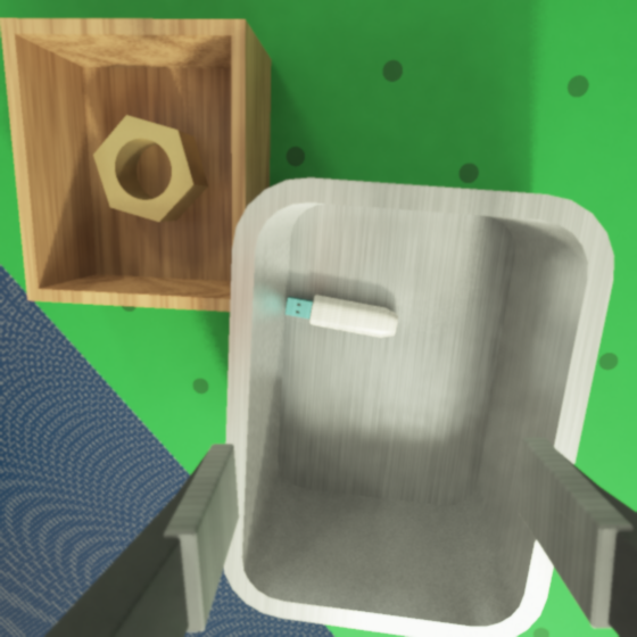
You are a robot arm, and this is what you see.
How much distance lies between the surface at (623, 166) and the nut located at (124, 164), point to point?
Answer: 215 millimetres
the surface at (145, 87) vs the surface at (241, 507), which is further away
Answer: the surface at (145, 87)
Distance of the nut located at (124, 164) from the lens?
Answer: 216 millimetres
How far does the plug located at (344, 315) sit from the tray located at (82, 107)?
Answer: 150 millimetres
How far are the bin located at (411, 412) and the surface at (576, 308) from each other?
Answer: 106 millimetres
